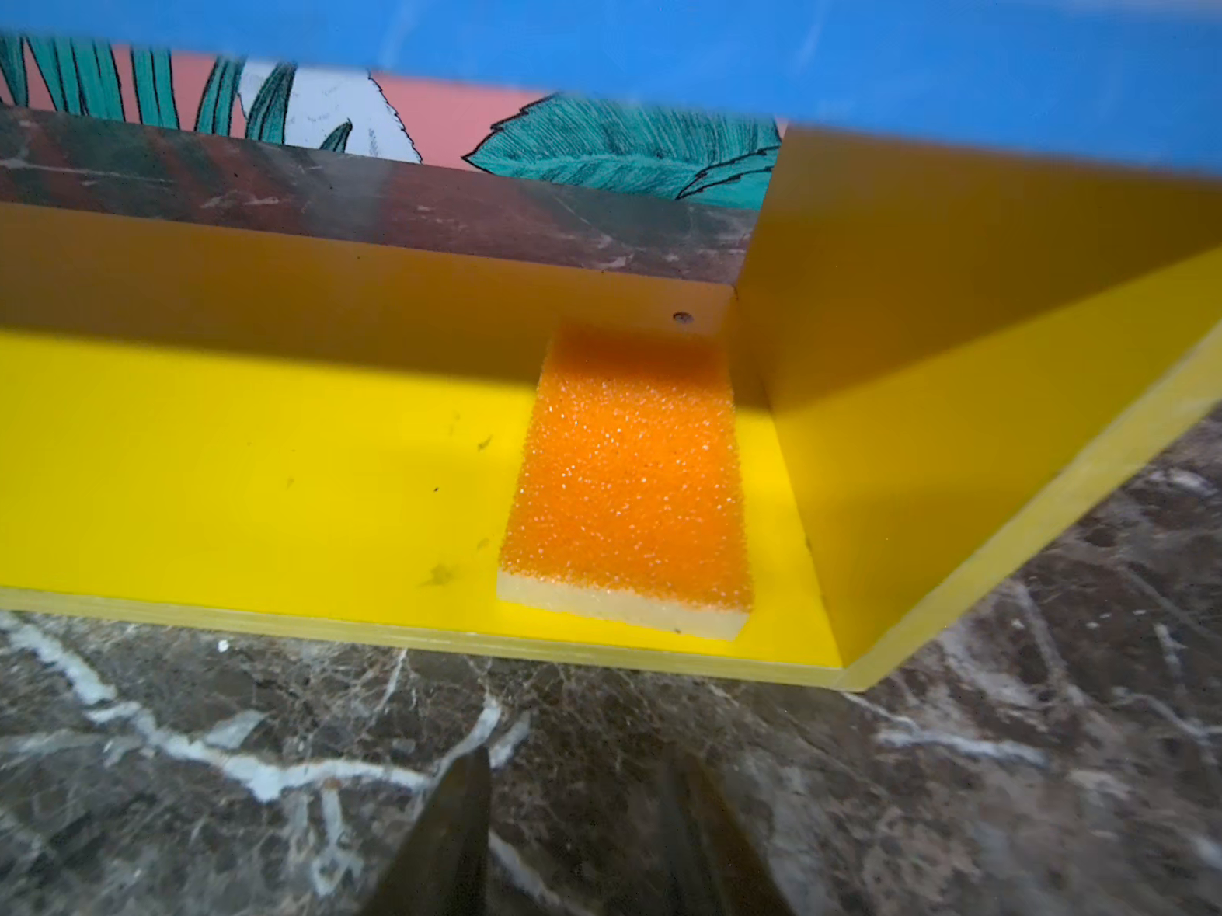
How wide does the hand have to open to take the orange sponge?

6.7 centimeters.

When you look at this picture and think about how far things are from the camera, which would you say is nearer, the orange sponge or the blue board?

The blue board.

